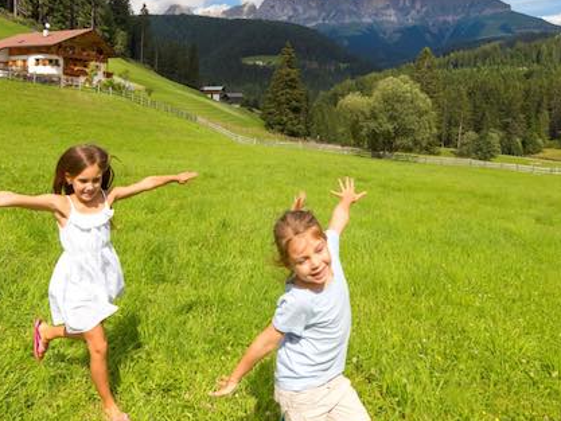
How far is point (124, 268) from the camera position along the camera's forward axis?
21.3ft

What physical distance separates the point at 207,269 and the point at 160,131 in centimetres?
3331

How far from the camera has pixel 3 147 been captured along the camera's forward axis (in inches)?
811

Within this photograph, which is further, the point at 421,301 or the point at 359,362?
the point at 421,301

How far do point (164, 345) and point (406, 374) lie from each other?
96.4 inches

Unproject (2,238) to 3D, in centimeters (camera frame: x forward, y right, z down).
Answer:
(675, -430, 43)

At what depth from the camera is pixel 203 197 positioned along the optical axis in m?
12.3

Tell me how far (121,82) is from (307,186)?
55.3 m

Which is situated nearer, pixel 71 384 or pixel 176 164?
pixel 71 384

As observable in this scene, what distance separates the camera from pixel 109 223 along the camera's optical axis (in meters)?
4.18

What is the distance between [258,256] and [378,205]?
23.7 ft

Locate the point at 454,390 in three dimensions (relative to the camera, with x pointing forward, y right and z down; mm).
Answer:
(4490, 1578, 1653)

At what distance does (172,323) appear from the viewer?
5183 mm

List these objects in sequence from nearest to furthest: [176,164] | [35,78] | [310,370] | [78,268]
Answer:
[310,370] < [78,268] < [176,164] < [35,78]

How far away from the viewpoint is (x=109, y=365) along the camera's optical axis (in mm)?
4467

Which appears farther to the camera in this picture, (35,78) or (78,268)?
(35,78)

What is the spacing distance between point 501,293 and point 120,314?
5.56 meters

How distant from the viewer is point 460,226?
11.9 m

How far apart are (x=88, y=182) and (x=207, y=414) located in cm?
219

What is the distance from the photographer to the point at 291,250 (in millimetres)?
3114

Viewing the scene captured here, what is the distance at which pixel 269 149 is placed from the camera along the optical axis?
127 ft

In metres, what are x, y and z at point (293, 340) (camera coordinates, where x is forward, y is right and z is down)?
(3.28, 0.08, 0.90)

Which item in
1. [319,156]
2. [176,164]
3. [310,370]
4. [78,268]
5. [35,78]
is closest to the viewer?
[310,370]
